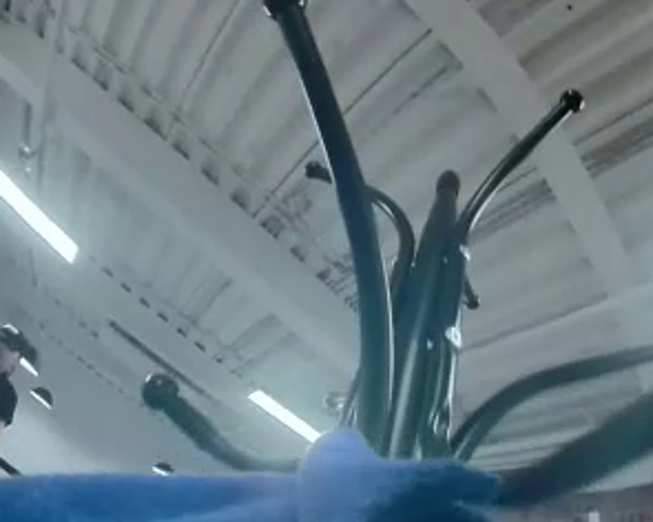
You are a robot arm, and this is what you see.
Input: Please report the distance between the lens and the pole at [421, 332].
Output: 0.144 m.
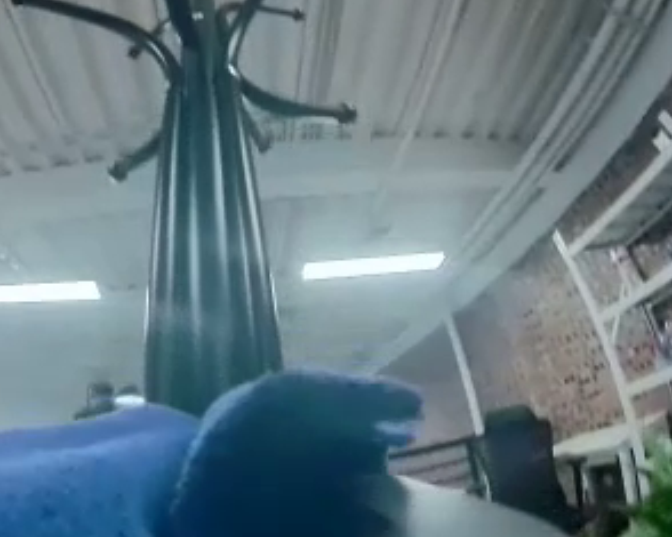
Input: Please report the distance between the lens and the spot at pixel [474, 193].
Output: 3.259 m.
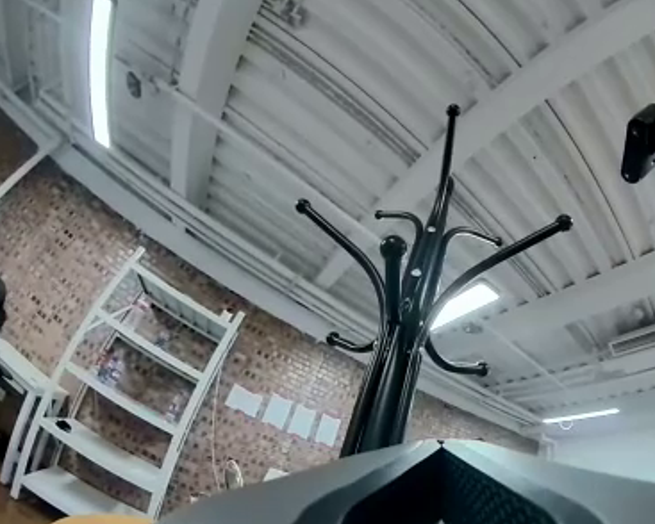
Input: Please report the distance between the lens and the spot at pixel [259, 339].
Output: 2.848 m.
